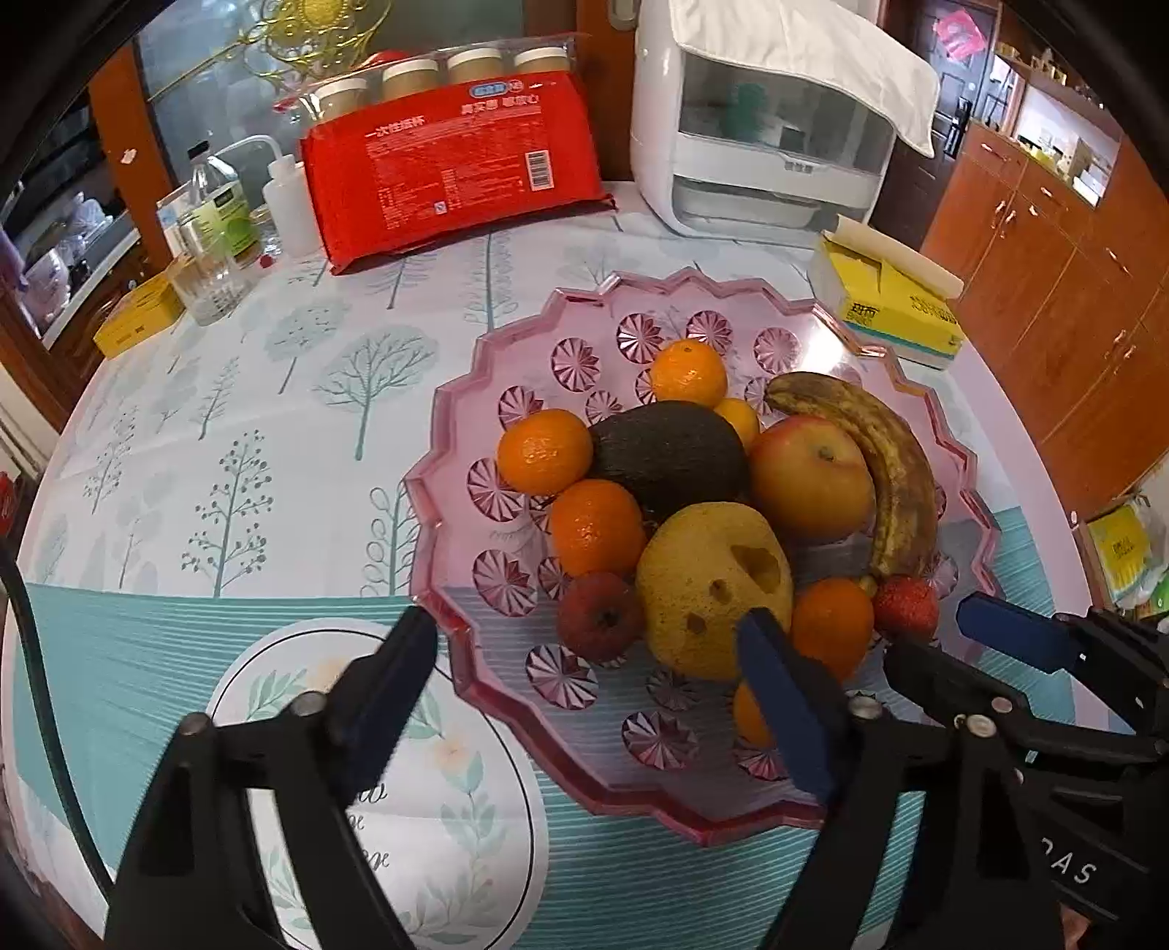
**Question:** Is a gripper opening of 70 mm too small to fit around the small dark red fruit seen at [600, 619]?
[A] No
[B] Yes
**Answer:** A

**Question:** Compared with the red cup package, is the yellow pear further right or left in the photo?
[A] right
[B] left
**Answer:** A

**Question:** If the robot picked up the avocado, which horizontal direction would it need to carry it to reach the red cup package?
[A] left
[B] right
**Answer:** A

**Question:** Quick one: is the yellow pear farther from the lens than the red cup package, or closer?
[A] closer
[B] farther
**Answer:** A

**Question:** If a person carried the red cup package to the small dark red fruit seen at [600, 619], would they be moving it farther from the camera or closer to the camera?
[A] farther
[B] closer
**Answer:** B

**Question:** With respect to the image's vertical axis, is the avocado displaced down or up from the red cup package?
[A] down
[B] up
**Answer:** A

